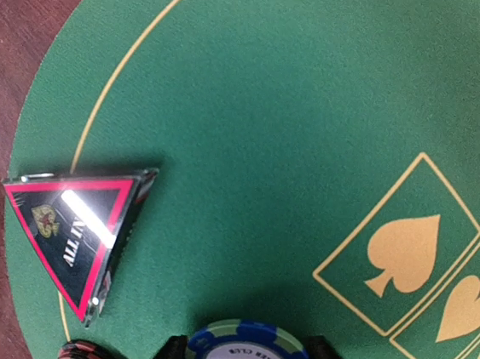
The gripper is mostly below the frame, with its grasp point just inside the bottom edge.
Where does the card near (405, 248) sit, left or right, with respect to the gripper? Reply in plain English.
To bring the tool in line with the card near (405, 248), nudge it right.
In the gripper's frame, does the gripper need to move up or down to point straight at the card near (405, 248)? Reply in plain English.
In the gripper frame, the vertical direction toward the card near (405, 248) is up.
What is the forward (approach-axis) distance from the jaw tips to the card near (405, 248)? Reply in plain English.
The forward offset of the card near (405, 248) from the gripper's fingertips along the gripper's axis is 1.0 centimetres.
